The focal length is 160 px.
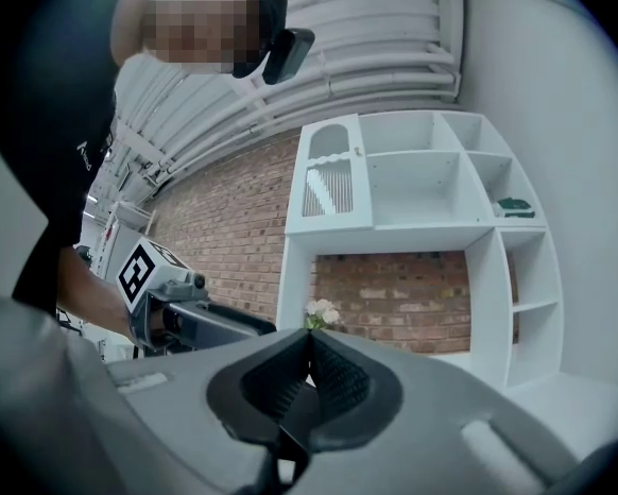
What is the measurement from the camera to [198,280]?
0.192m

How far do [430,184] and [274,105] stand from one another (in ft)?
4.909

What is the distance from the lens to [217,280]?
3.662ft

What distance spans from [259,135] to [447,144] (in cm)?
183.3

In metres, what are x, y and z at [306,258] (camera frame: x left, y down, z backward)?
(0.013, 0.054, -0.770)

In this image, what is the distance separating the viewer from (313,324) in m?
0.634

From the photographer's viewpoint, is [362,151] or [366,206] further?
[362,151]

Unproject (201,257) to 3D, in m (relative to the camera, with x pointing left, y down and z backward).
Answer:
(0.959, 0.092, -1.279)

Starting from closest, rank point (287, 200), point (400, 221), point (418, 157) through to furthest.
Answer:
point (418, 157) → point (400, 221) → point (287, 200)

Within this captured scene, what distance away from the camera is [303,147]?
2.381 feet

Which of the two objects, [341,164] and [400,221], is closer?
[341,164]

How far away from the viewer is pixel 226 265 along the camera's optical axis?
113.0 cm

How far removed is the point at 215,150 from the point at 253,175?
3.025 ft

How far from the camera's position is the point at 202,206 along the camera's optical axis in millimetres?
1572

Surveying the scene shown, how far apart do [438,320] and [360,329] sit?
0.364 m

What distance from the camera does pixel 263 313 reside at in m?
0.894

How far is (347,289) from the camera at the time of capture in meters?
0.769

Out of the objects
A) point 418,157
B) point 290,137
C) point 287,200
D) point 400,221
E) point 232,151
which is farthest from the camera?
point 232,151

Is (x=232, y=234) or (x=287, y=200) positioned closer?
(x=287, y=200)

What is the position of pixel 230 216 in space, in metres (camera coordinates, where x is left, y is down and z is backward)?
(0.676, -0.270, -1.299)

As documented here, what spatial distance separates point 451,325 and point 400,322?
24.8 cm

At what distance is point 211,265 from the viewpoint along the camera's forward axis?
119.6cm

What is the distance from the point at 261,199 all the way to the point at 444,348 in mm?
1472
